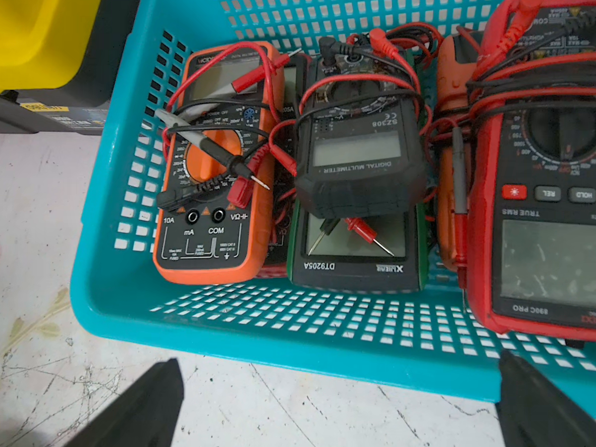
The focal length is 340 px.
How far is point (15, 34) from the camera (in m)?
0.21
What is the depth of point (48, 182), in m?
0.39
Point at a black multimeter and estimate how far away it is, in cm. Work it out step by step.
Position in the image: (360, 143)
Edges: (296, 149), (421, 149)
Size in pixels = 421 - 296 = 125 px
Actual size ≈ 6.6 cm
Distance from the camera = focal length · actual size / size in pixels = 340 · 6.6 / 125 = 18.0 cm
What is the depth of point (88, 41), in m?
0.23
